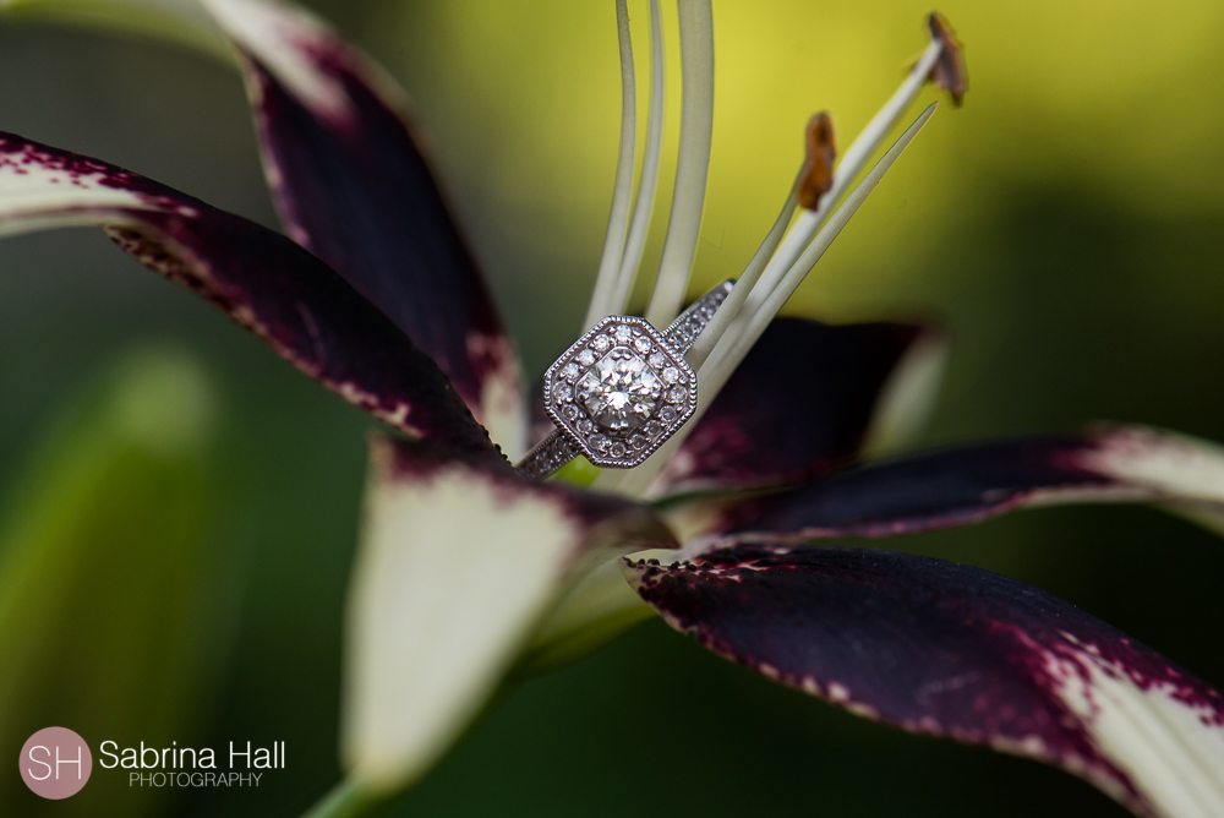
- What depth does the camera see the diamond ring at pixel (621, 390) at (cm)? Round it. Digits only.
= 12
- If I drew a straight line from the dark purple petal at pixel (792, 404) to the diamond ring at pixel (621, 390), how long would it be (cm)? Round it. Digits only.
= 4
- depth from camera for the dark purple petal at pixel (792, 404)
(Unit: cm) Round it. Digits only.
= 15
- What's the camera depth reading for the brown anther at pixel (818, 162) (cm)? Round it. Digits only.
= 12
